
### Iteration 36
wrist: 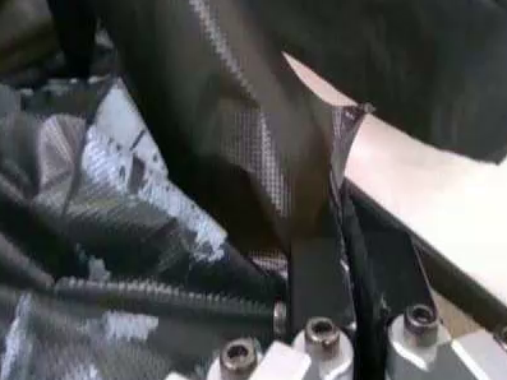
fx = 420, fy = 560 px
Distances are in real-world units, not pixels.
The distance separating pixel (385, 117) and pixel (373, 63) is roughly 5.6 cm.

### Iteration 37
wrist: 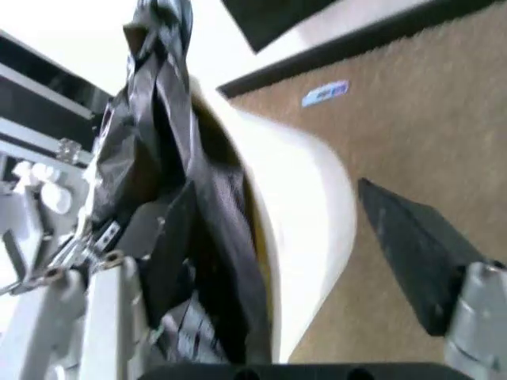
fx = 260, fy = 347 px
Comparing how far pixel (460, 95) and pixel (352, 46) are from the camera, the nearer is pixel (460, 95).
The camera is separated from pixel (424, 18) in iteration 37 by 45.3 cm.
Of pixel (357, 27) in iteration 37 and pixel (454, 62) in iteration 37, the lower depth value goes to pixel (454, 62) in iteration 37.

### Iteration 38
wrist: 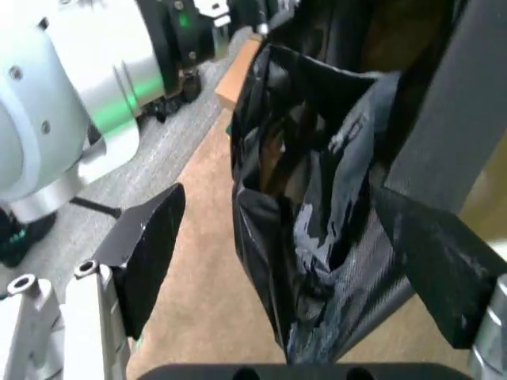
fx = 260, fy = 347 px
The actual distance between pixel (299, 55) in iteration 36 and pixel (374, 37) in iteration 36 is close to 8.2 cm.
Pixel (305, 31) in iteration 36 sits 40.2 cm from the camera.
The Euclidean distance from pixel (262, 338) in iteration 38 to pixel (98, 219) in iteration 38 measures 77.3 cm.
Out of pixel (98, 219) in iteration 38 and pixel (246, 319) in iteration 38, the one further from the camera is pixel (98, 219) in iteration 38.
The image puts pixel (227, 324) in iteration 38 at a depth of 56.6 cm.
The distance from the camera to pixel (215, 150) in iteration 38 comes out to 82.6 cm.
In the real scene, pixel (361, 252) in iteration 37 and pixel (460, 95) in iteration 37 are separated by 25.2 cm, point to point.
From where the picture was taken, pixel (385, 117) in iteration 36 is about 42.9 cm away.
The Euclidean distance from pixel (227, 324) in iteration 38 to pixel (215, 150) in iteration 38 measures 41.5 cm.
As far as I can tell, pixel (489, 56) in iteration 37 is 40.0 cm from the camera.
